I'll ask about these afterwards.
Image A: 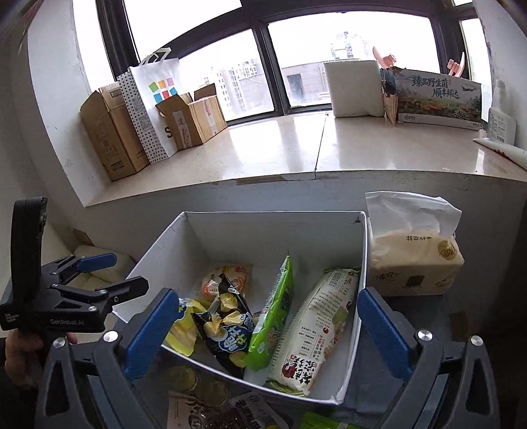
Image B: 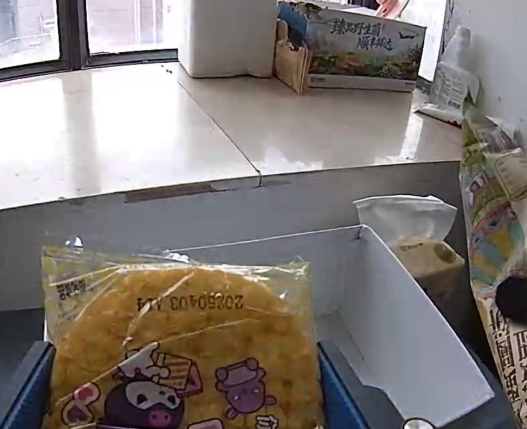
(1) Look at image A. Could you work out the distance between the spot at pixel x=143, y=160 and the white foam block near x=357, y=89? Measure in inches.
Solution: 31.1 inches or so.
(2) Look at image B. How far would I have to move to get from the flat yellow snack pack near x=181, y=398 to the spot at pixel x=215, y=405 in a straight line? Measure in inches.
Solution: Around 0.3 inches.
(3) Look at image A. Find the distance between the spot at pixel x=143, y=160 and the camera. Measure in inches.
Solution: Its depth is about 29.2 inches.
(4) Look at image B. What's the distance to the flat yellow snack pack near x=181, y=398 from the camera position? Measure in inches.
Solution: About 3.6 inches.
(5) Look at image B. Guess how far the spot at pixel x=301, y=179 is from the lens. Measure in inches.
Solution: Roughly 17.9 inches from the viewpoint.
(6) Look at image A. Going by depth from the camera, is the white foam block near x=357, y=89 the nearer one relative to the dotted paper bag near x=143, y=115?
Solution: yes
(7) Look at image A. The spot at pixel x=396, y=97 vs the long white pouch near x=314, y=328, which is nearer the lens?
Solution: The long white pouch near x=314, y=328, I think.
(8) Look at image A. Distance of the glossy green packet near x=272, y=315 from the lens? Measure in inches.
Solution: About 8.4 inches from the camera.
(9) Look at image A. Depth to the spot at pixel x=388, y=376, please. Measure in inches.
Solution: Estimated at 6.5 inches.
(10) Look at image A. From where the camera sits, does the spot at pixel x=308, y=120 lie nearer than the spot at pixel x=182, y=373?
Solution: no
